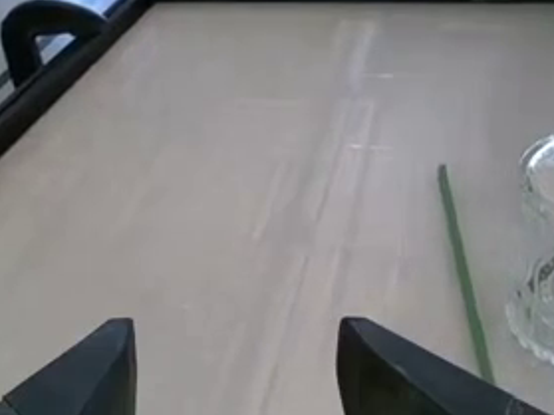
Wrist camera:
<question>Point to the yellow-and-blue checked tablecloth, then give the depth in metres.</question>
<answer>no yellow-and-blue checked tablecloth in view</answer>
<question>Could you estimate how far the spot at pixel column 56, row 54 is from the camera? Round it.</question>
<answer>0.54 m</answer>
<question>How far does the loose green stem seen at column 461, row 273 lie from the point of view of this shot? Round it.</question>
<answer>0.34 m</answer>
